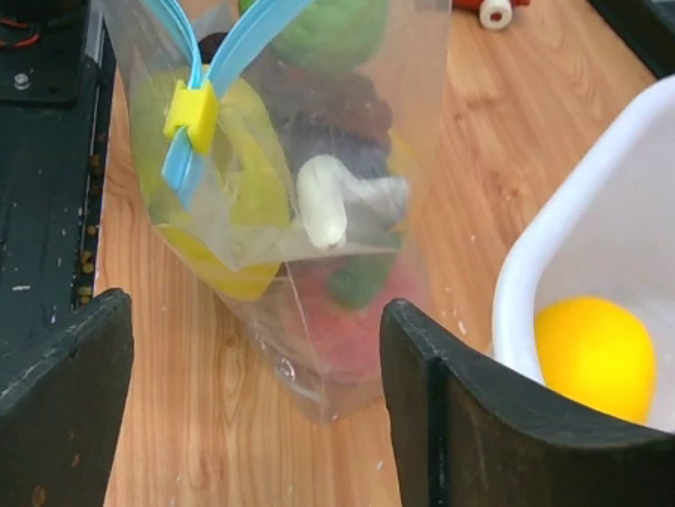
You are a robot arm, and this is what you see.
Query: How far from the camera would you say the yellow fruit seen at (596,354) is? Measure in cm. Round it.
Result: It's 31 centimetres away.
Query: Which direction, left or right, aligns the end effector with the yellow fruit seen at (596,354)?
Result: Right, no doubt.
